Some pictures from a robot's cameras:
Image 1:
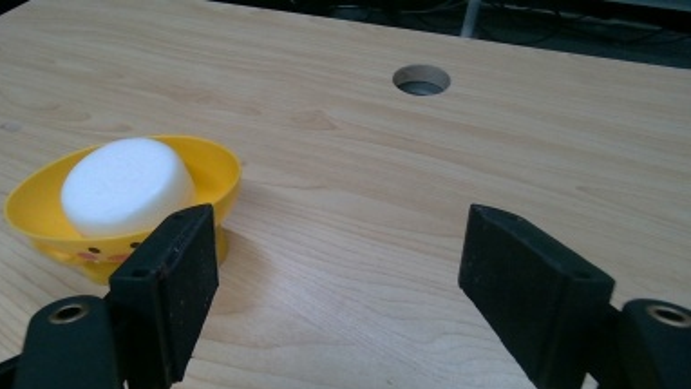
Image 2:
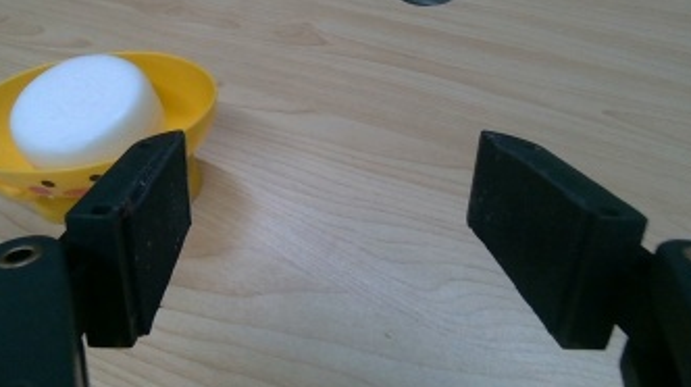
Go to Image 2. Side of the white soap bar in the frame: left.
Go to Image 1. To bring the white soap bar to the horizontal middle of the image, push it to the right.
